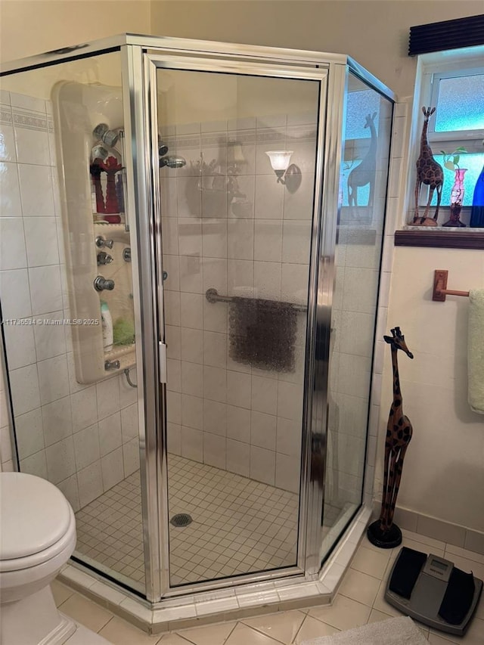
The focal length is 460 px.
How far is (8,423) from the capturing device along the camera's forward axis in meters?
1.83

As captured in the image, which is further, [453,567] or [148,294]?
[453,567]

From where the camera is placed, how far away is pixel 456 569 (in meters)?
1.85

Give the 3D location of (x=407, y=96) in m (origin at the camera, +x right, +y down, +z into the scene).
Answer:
(0.65, -0.89, 1.81)

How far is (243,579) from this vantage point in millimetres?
1748

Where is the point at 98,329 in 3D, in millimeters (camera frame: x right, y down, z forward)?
(-558, 26, 1787)

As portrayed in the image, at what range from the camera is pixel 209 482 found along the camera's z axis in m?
2.12

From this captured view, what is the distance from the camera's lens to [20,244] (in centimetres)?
172

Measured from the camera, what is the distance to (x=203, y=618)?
5.32ft

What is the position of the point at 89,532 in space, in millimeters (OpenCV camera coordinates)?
(-620, 856, 1869)

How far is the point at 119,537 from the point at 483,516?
1529 mm

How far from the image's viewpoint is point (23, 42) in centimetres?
169

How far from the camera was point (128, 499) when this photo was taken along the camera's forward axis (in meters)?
1.73

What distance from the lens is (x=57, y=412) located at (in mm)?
1913

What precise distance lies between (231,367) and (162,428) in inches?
24.2

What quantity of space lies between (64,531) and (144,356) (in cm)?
58

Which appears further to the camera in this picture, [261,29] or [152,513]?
[261,29]

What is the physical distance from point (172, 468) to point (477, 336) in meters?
1.25

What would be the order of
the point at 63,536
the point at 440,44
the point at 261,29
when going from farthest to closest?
1. the point at 261,29
2. the point at 440,44
3. the point at 63,536

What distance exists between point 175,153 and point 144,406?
2.87 feet

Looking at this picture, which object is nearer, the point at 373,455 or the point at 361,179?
the point at 361,179

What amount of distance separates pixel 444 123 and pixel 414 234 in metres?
0.48

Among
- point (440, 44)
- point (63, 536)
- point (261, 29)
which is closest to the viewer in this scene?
point (63, 536)
